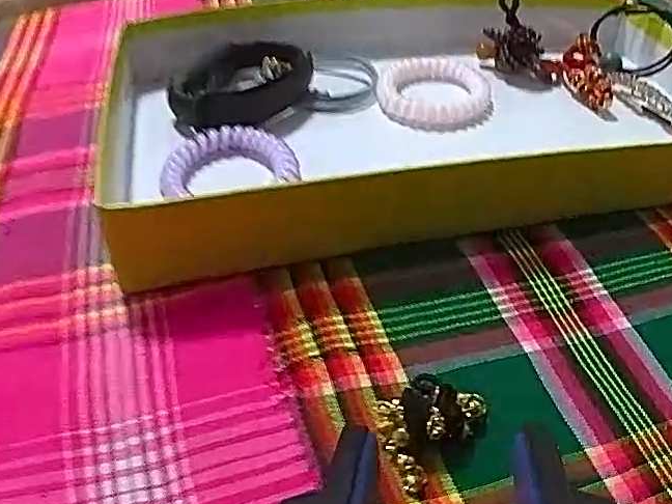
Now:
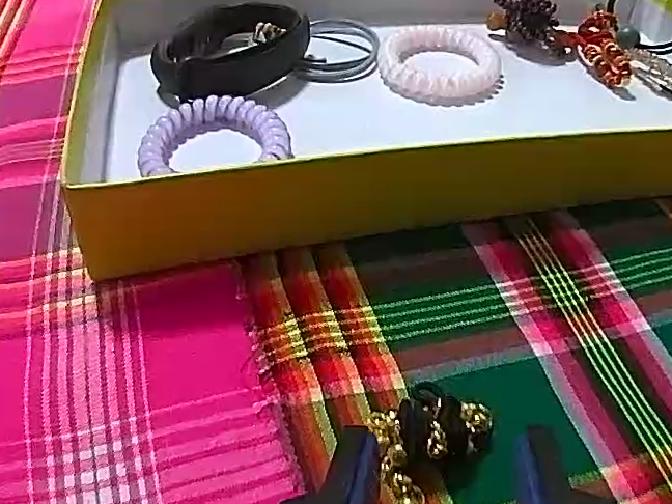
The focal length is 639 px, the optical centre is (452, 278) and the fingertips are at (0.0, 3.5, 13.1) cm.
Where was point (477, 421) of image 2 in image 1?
[472, 407]
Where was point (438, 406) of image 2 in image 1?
[436, 393]
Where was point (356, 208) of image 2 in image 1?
[360, 224]
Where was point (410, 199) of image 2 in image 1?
[408, 215]
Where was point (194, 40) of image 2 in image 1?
[207, 76]
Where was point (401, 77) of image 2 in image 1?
[398, 106]
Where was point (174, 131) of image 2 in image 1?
[192, 159]
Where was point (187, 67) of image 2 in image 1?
[201, 101]
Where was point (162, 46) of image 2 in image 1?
[177, 81]
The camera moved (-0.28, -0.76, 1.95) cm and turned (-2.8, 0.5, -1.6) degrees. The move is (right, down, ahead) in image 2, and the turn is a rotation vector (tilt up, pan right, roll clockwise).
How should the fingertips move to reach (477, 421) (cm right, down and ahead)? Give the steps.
Match in image 1: (472, 407)
Lens distortion: small
With the camera's turn undone = (472, 407) rotated by (2.8, -0.5, 1.6) degrees = (463, 375)
Shift in y = 375 - 421 = -46 px
Pixels from centre = 375 - 278 = 97 px
Depth = (focal length * move down - pixels from centre * move ahead) / shift = (639 * (-0.76) - 97 * 1.95) / (-46) = (-485.64 - 189.15) / (-46) = -674.79 / (-46) = 14.7 cm
Right of the camera = (x - centre x) * depth / focal length = (477 - 452) * 14.7 / 639 = 0.6 cm
Down from the camera = (y - centre y) * depth / focal length = (421 - 278) * 14.7 / 639 = 3.3 cm
Offset = (right, down, depth) - fingertips = (0.6, 3.3, 14.7) - (0.0, 3.5, 13.1) = (0.6, -0.2, 1.6) cm
Between the fingers? no
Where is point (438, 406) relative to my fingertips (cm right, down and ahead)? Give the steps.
Match in image 1: (436, 393)
Lens distortion: small
With the camera's turn undone = (436, 393) rotated by (2.8, -0.5, 1.6) degrees = (428, 360)
Shift in y = 360 - 406 = -46 px
Pixels from centre = 360 - 278 = 82 px
Depth = (focal length * move down - pixels from centre * move ahead) / shift = (639 * (-0.76) - 82 * 1.95) / (-46) = (-485.64 - 159.9) / (-46) = -645.54 / (-46) = 14.0 cm
Right of the camera = (x - centre x) * depth / focal length = (438 - 452) * 14.0 / 639 = -0.3 cm
Down from the camera = (y - centre y) * depth / focal length = (406 - 278) * 14.0 / 639 = 2.8 cm
Offset = (right, down, depth) - fingertips = (-0.3, 2.8, 14.0) - (0.0, 3.5, 13.1) = (-0.3, -0.7, 0.9) cm
Between the fingers? maybe
